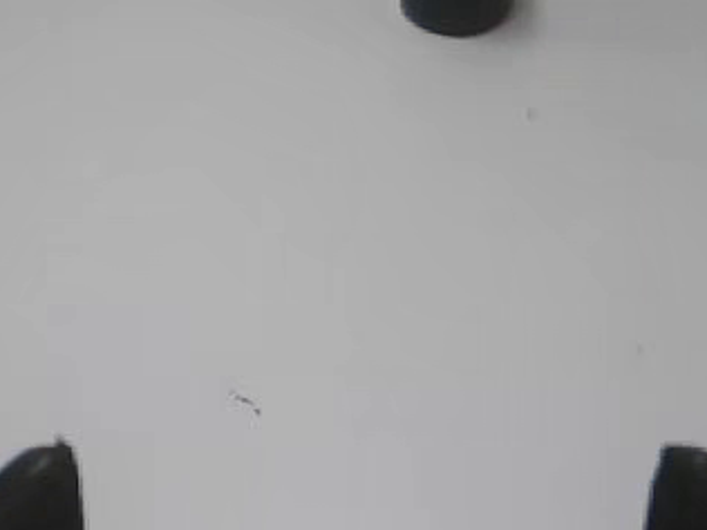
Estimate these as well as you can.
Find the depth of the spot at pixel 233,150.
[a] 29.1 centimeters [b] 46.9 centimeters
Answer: [b]
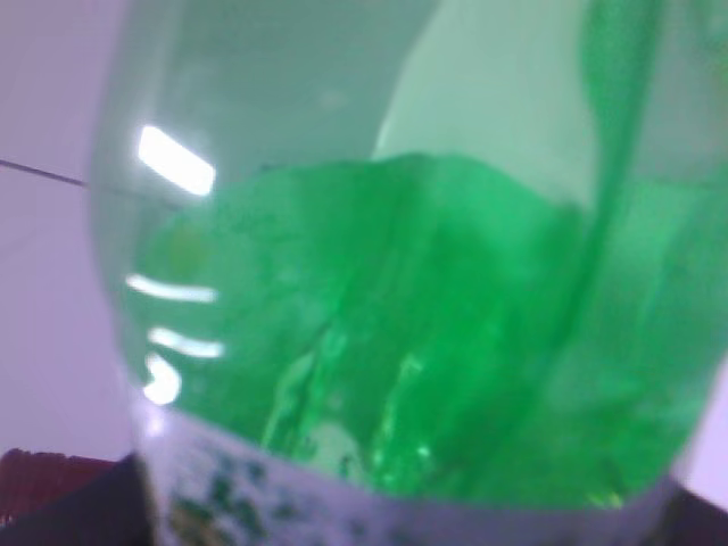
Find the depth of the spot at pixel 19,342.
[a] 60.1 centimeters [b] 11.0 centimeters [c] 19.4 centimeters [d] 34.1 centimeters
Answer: [d]
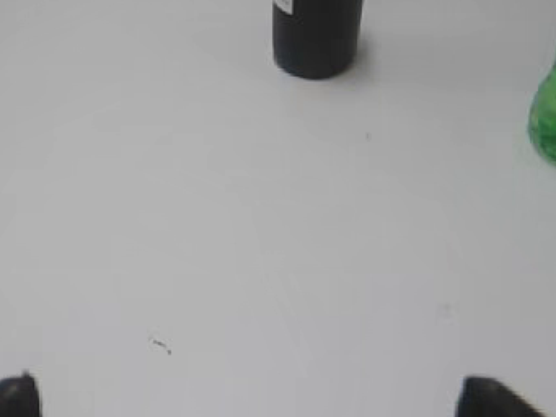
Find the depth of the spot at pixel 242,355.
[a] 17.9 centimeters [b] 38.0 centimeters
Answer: [b]
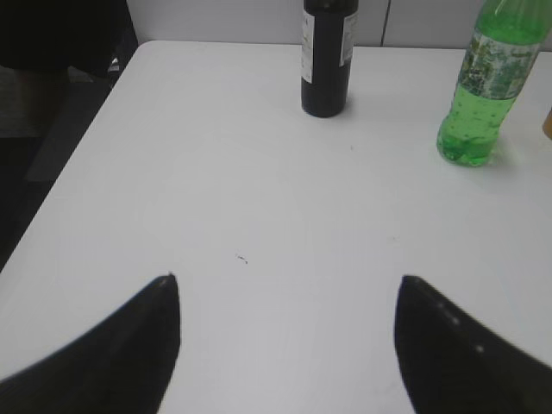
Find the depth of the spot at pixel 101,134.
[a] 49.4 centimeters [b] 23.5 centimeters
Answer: [a]
